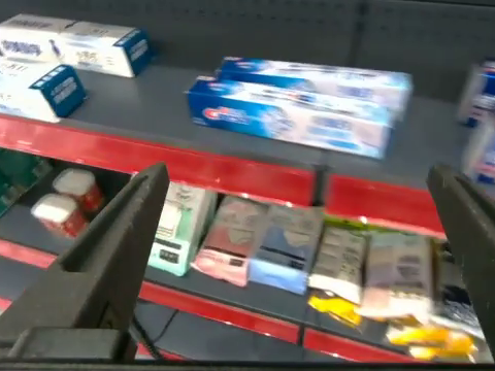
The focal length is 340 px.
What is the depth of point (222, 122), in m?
0.351
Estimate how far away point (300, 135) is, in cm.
33.1
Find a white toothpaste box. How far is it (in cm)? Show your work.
Location: (34, 91)
Edge pixels: (7, 114), (15, 60)
Apparent size = √((15 - 7)² + (114 - 60)²) = 55 px
Physical size ≈ 6.2 cm
Depth = focal length × physical size / apparent size = 340 × 6.2 / 55 = 38.3 cm
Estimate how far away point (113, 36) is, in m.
0.431
